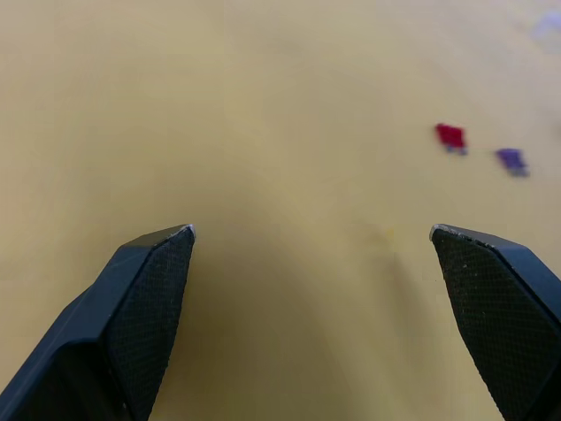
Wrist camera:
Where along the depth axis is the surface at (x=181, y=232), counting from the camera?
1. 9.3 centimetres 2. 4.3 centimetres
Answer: 1
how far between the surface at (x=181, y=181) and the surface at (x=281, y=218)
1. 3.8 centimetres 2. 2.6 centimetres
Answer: 1
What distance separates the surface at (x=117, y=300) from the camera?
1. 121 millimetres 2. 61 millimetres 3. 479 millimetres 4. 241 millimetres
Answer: 2
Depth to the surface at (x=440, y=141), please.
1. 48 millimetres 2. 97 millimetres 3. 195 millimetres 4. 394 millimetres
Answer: 3
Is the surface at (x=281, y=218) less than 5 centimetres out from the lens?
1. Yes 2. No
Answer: 2
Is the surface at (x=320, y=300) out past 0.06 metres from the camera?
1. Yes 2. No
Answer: 1
